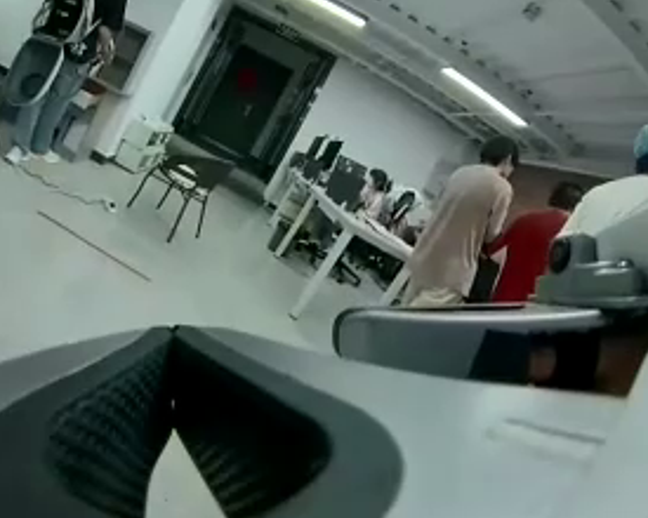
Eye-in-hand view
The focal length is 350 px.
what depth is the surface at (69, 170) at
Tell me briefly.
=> About 2.1 m from the camera.
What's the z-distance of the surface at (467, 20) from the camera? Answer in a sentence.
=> I'd say 3.2 m.
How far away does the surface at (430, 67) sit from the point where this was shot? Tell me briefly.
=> Looks like 4.5 m.
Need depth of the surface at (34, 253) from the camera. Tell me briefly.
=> Around 1.2 m.
